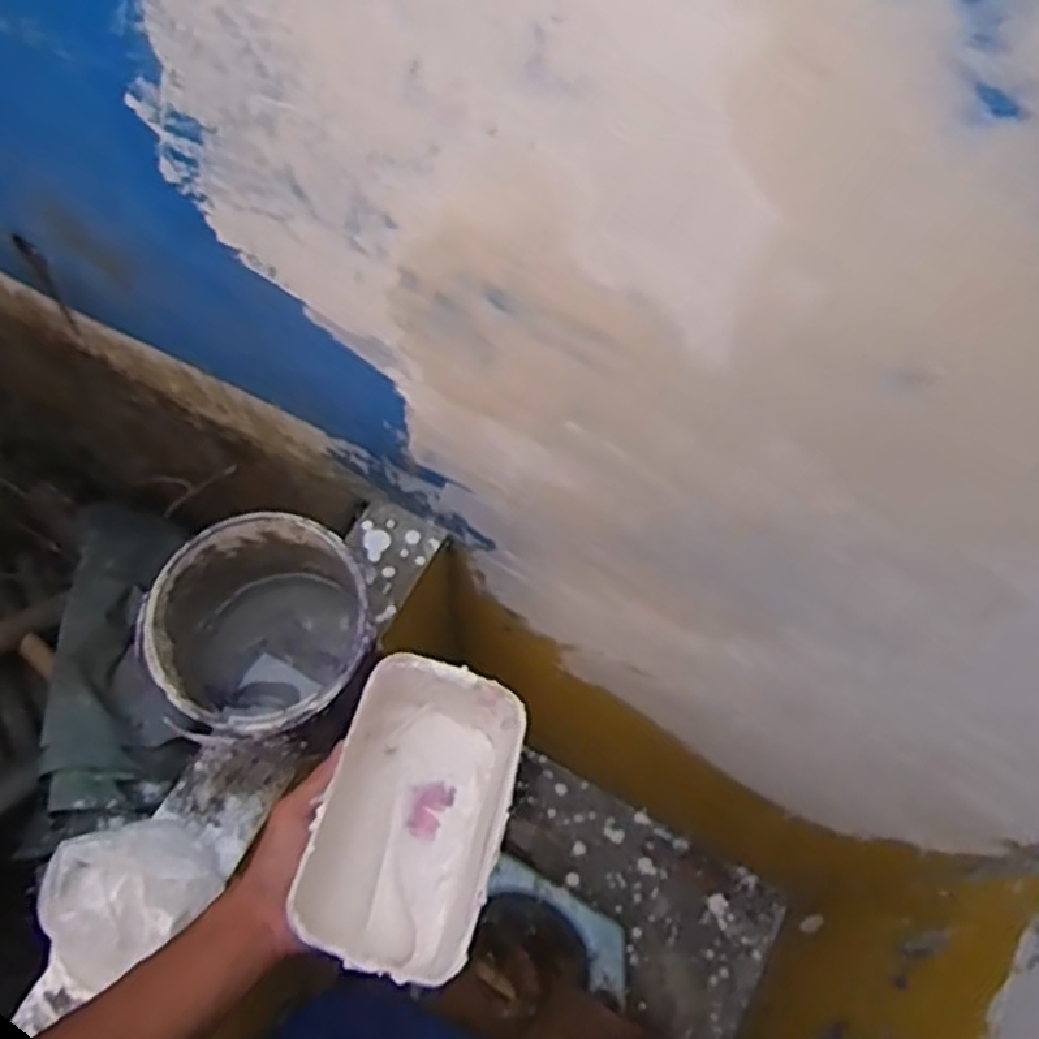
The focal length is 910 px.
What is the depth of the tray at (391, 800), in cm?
60.1
